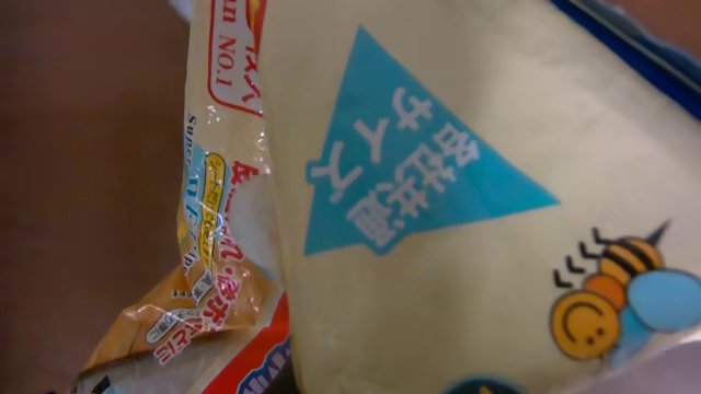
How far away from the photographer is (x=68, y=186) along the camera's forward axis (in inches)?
12.34

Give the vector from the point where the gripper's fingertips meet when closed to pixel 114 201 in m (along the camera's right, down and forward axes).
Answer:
(-0.189, -0.030, 0.191)

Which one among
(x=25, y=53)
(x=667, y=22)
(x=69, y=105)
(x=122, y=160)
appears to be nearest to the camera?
(x=667, y=22)

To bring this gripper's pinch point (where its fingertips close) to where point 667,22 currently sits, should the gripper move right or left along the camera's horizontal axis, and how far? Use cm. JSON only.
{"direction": "right", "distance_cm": 12.5}

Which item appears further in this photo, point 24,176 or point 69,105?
point 24,176

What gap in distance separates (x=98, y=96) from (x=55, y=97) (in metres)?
0.064

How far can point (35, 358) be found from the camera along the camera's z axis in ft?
1.114

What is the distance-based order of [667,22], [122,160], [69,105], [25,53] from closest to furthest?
[667,22] → [122,160] → [69,105] → [25,53]

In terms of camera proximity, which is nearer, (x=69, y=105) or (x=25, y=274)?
(x=69, y=105)

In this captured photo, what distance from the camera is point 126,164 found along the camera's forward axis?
279mm

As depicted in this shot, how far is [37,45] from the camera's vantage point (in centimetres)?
33.1

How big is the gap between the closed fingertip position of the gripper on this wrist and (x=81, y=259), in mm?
314

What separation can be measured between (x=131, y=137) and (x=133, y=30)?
83mm

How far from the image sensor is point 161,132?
10.28 inches

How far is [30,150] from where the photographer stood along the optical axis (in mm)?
340

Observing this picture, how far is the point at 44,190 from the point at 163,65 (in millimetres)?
189

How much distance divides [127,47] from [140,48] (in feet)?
0.054

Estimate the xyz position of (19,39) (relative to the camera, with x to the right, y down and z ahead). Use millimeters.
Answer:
(-320, -152, 345)

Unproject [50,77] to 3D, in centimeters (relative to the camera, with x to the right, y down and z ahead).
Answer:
(-27.2, -10.9, 32.3)

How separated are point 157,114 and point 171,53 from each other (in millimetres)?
46

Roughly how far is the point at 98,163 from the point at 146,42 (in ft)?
0.358

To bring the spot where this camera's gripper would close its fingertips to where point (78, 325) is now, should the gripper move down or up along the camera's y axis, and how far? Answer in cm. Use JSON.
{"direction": "down", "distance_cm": 7.9}

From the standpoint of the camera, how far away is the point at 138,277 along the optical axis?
27.4cm

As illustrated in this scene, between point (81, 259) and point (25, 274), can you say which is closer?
point (81, 259)

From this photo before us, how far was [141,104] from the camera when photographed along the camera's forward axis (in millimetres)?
270

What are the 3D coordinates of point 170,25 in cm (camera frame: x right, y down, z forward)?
(-12.9, -12.4, 25.6)

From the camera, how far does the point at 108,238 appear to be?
0.290 metres
